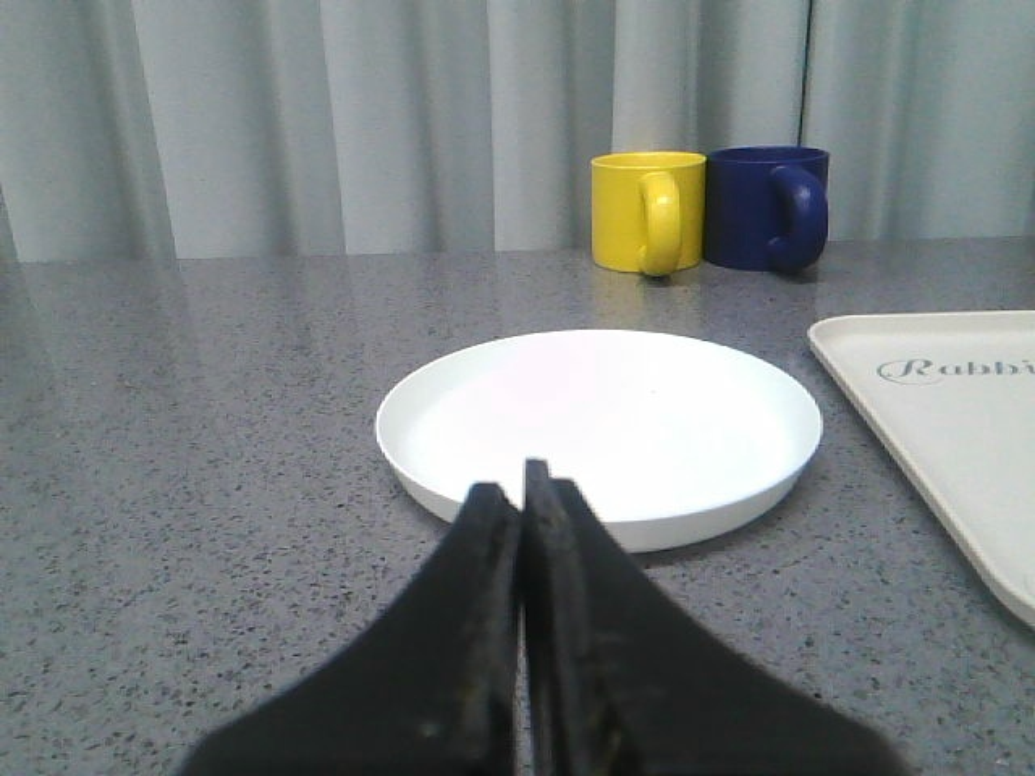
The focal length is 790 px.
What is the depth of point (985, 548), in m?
0.263
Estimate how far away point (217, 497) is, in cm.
32.4
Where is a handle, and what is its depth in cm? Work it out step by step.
Pixel: (793, 251)
Opposite edges: (797, 269), (799, 167)
Size in the image = √((799 - 797)² + (269 - 167)²) = 102 px
Actual size ≈ 7.0 cm
Distance = focal length × actual size / size in the image = 790 × 7.0 / 102 = 54.2 cm
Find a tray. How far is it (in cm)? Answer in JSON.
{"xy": [940, 380], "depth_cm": 38.9}
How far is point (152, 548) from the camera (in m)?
0.292
